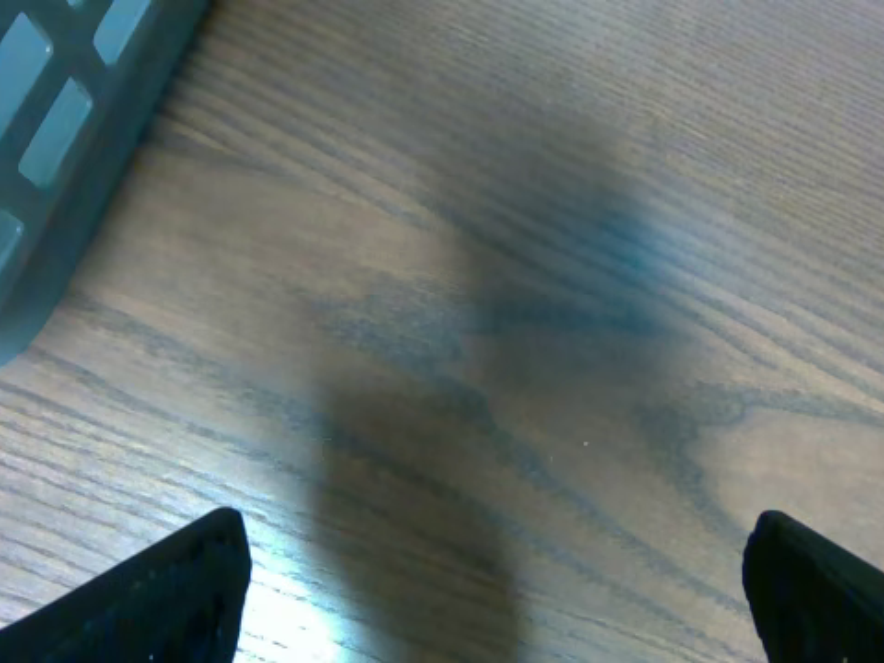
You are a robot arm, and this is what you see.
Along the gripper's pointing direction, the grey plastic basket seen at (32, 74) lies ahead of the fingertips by 0.073 m.
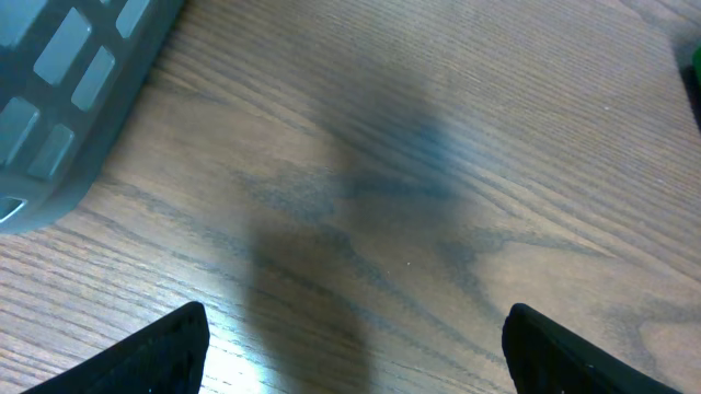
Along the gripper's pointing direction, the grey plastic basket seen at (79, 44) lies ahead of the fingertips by 0.072 m.
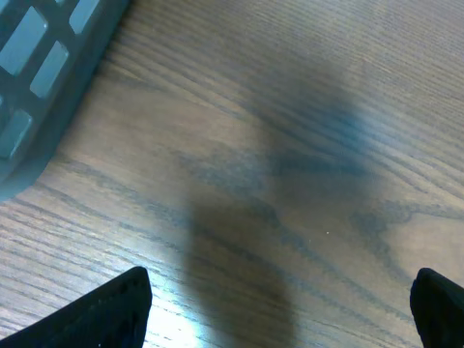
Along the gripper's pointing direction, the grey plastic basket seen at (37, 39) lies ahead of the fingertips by 0.072 m.
